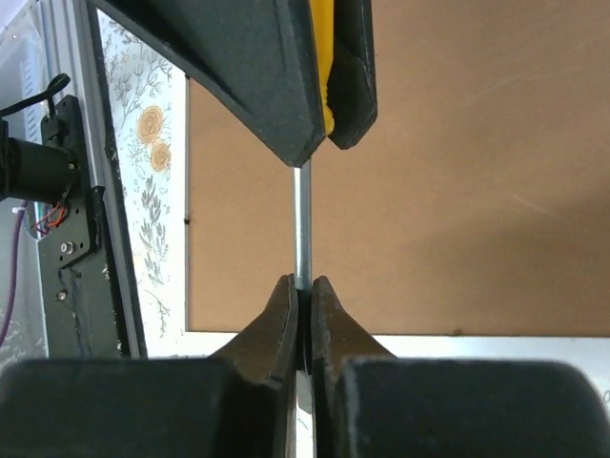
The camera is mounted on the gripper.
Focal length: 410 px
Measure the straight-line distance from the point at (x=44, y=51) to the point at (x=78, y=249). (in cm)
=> 29.9 centimetres.
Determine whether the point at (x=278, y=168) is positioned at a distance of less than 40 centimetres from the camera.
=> Yes.
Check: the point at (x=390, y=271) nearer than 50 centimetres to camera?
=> Yes.
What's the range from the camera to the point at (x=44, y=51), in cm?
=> 54.9 centimetres.
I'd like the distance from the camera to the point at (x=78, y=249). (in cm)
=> 44.2 centimetres.
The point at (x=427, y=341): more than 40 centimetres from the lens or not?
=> No.
